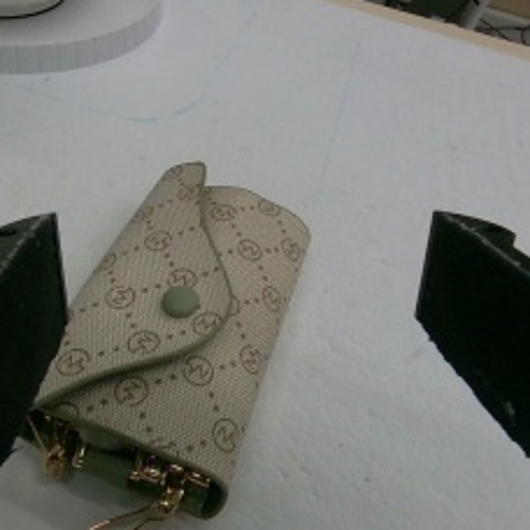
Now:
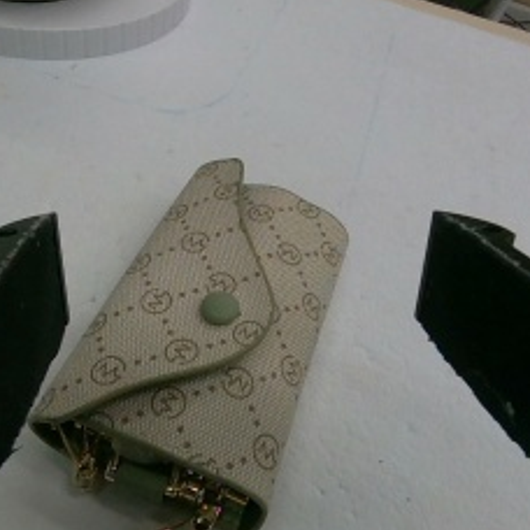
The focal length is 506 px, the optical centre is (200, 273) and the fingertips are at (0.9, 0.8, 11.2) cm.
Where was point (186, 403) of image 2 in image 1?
[148, 391]
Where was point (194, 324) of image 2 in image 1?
[155, 317]
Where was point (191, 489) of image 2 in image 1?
[154, 472]
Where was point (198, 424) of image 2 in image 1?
[159, 410]
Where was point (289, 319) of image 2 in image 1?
[249, 311]
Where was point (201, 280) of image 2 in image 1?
[163, 275]
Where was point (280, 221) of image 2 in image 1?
[241, 220]
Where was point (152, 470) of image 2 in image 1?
[116, 456]
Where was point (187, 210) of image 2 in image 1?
[152, 211]
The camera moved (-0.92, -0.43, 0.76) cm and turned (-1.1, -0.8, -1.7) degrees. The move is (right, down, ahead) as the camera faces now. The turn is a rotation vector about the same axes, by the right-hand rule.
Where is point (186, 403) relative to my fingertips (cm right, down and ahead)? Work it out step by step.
Match in image 1: (148, 391)
Lens distortion: small
Without the rotation = (148, 391) rotated by (1.1, 0.8, 1.7) degrees = (152, 379)
Parallax in x = 152 - 186 = -34 px
Pixels from centre = 152 - 200 = -48 px
Depth = (focal length · move right - pixels from centre · move ahead) / parallax = (506 · (-0.92) - (-48) · 0.76) / (-34) = (-465.52 - (-36.48)) / (-34) = -429.04 / (-34) = 12.6 cm
Right of the camera = (x - centre x) · depth / focal length = (186 - 200) · 12.6 / 506 = -0.3 cm
Down from the camera = (y - centre y) · depth / focal length = (403 - 273) · 12.6 / 506 = 3.2 cm
Offset = (right, down, depth) - fingertips = (-0.3, 3.2, 12.6) - (0.9, 0.8, 11.2) = (-1.2, 2.4, 1.4) cm
Between the fingers? no
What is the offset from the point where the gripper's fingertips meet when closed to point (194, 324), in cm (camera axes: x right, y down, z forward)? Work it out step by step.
Match in image 1: (155, 317)
Lens distortion: small
Without the rotation = (155, 317) rotated by (1.1, 0.8, 1.7) degrees = (161, 306)
Parallax in x = 161 - 194 = -33 px
Pixels from centre = 161 - 200 = -39 px
Depth = (focal length · move right - pixels from centre · move ahead) / parallax = (506 · (-0.92) - (-39) · 0.76) / (-33) = (-465.52 - (-29.64)) / (-33) = -435.88 / (-33) = 13.2 cm
Right of the camera = (x - centre x) · depth / focal length = (194 - 200) · 13.2 / 506 = -0.2 cm
Down from the camera = (y - centre y) · depth / focal length = (324 - 273) · 13.2 / 506 = 1.3 cm
Offset = (right, down, depth) - fingertips = (-0.2, 1.3, 13.2) - (0.9, 0.8, 11.2) = (-1.1, 0.5, 2.0) cm
Between the fingers? no
